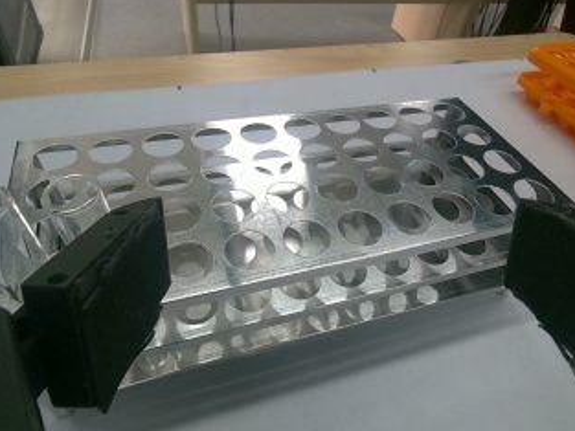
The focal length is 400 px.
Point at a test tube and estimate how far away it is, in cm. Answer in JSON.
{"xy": [76, 204], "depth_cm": 15.7}
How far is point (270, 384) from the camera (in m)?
0.189
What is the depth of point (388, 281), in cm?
18.5
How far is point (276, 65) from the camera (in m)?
0.442
